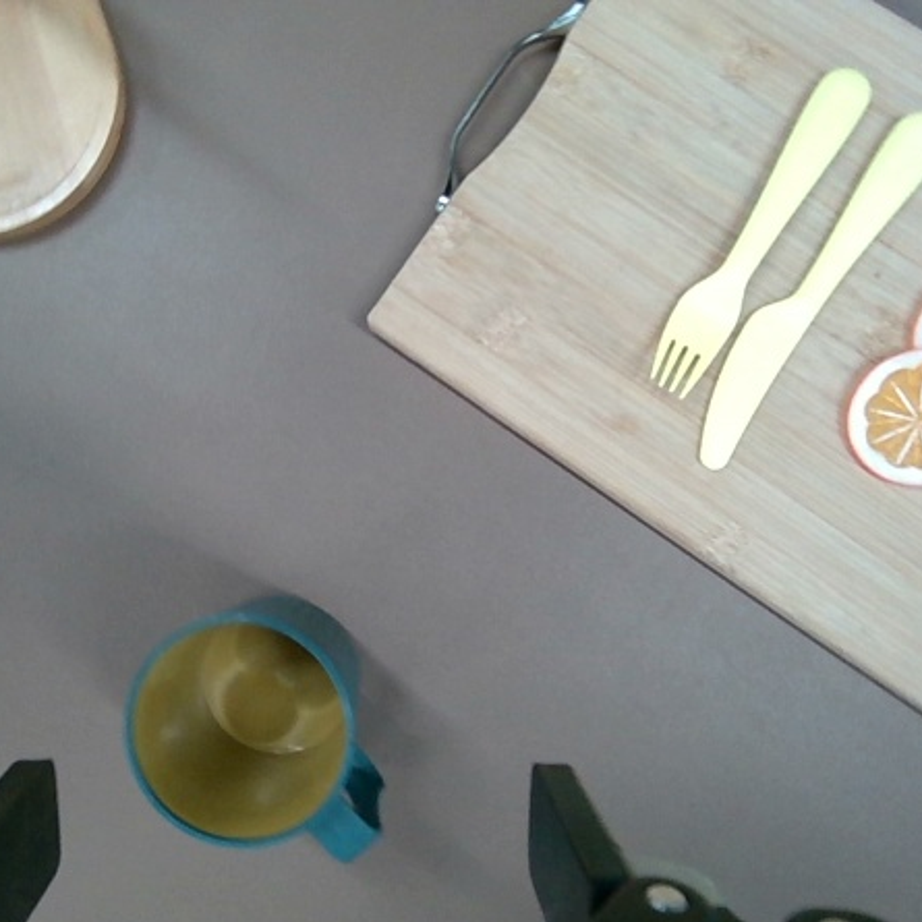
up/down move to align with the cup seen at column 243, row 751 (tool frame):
down: 2.7 inches
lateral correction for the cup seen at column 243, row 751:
left: 1.4 inches
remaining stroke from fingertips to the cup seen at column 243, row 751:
7.8 inches
